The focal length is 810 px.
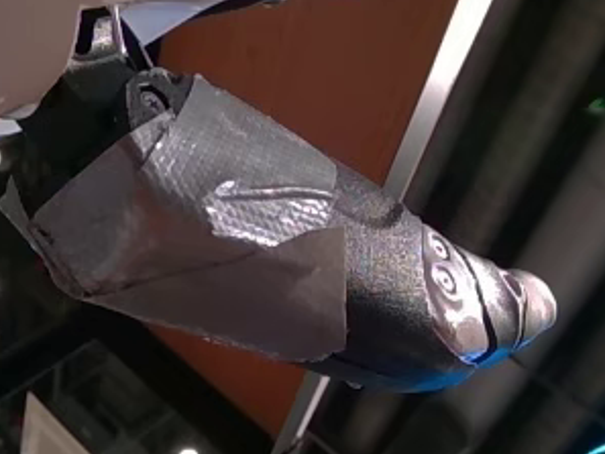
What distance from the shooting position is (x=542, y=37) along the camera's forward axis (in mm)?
2733

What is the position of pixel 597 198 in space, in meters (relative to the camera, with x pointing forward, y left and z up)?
(2.769, -0.994, 0.098)

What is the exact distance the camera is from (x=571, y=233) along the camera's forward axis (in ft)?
9.415

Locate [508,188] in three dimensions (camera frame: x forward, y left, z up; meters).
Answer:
(2.985, -0.748, 0.143)

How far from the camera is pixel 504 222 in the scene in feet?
9.981

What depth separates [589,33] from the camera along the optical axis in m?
2.631

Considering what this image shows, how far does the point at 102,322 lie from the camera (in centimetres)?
94.4

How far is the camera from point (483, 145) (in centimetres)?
299.6

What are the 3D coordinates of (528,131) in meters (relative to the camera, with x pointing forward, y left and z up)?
(2.865, -0.791, 0.337)

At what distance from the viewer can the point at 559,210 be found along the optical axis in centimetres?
287.1

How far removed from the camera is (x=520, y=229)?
3016 mm

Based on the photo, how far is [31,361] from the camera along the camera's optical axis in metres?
0.877
